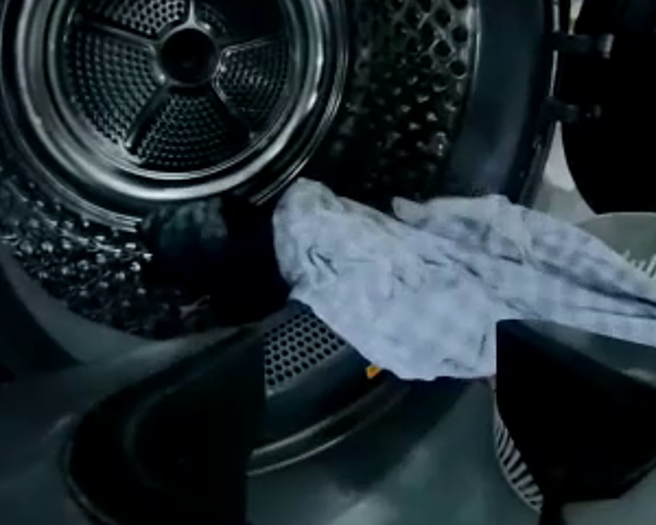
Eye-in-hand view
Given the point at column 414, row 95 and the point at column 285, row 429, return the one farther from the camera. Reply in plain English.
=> The more distant is the point at column 414, row 95.
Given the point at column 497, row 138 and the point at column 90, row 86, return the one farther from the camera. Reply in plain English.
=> The more distant is the point at column 90, row 86.
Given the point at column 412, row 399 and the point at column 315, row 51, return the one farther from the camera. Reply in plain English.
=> The more distant is the point at column 315, row 51.
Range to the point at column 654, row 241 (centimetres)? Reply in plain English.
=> Around 29.4 centimetres.
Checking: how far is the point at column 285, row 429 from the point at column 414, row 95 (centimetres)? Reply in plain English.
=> Close to 45.7 centimetres.
